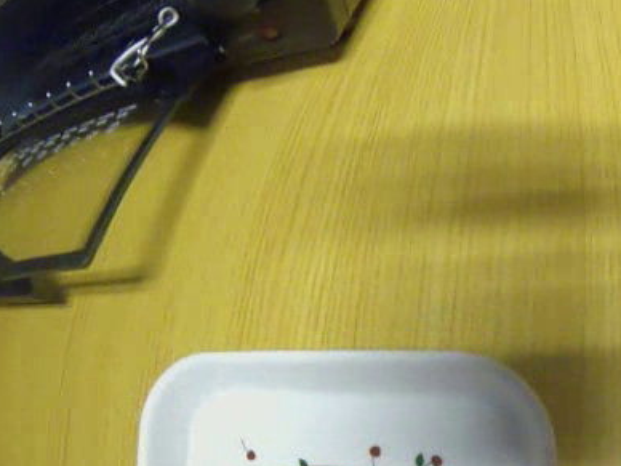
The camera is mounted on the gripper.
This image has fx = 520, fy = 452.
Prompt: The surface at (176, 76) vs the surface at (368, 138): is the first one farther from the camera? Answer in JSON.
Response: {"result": true}

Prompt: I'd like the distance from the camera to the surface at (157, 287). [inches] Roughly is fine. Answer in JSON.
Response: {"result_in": 10}

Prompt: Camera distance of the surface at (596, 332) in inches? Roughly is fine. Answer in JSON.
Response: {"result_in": 5}

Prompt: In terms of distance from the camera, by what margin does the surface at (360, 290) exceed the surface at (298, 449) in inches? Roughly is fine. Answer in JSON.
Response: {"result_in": 1}

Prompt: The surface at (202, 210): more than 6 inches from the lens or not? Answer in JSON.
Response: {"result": true}

